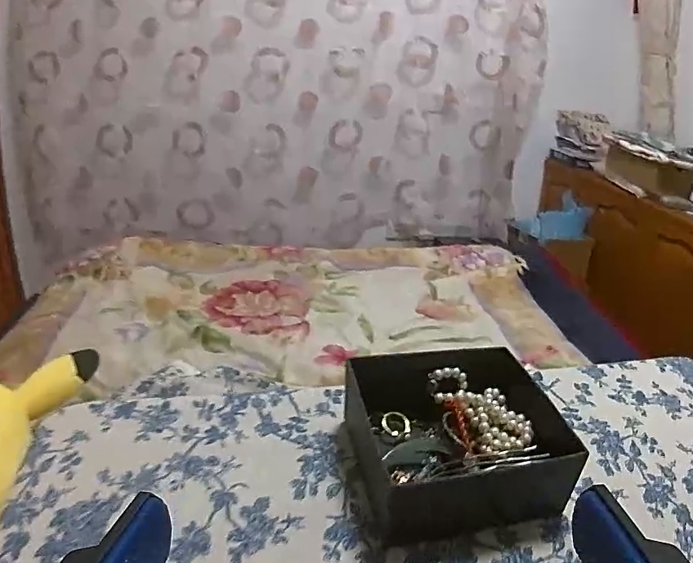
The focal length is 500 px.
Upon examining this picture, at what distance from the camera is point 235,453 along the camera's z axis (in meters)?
0.34

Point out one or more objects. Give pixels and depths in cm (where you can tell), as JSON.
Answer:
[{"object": "ring", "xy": [395, 423]}, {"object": "white pearl strand", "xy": [488, 413]}, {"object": "floral cover", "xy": [291, 304], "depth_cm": 119.2}, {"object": "black open box", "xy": [484, 503], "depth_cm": 26.2}]

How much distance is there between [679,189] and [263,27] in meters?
1.73

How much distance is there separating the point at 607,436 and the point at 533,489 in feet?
0.46

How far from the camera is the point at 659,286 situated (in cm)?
152.6

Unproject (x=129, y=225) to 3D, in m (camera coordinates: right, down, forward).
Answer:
(-0.944, -0.268, 2.050)

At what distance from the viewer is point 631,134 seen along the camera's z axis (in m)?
1.75

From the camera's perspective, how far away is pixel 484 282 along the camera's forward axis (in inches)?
52.97

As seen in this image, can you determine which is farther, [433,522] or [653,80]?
[653,80]

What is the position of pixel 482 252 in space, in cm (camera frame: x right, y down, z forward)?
(42.8, -9.9, 155.4)

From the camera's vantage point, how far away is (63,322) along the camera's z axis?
98.1 cm

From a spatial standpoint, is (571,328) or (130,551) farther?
(571,328)

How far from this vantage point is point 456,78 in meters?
2.04

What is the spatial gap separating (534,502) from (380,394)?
140mm

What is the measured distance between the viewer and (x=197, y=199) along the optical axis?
2.07 m

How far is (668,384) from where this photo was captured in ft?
1.42

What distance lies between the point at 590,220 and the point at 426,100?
2.826 ft

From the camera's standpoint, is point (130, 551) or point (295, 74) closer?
point (130, 551)
